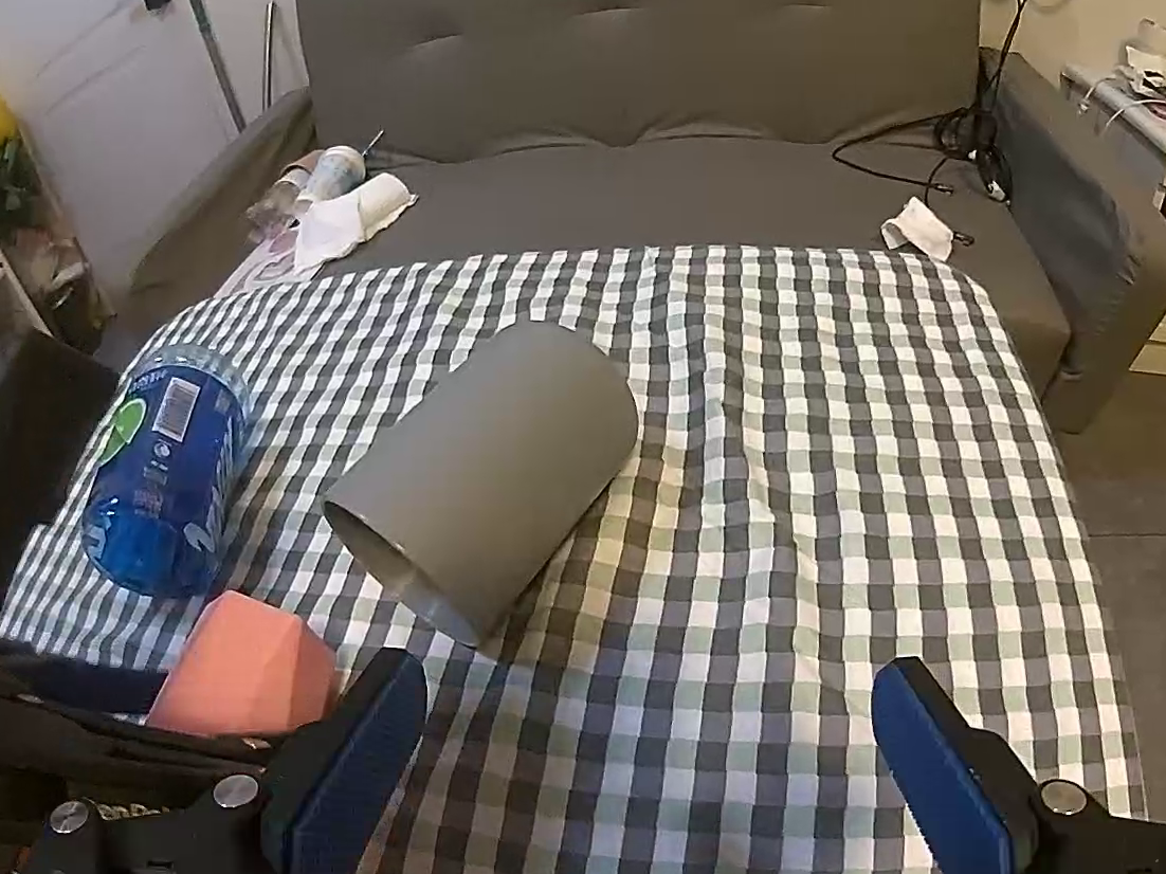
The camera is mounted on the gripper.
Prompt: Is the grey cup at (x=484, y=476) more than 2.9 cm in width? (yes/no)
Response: yes

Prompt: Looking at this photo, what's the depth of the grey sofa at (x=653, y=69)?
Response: 87.5 cm

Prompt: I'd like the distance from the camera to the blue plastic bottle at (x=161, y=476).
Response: 21.2 cm

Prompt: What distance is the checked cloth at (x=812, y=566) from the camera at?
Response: 22.7 cm

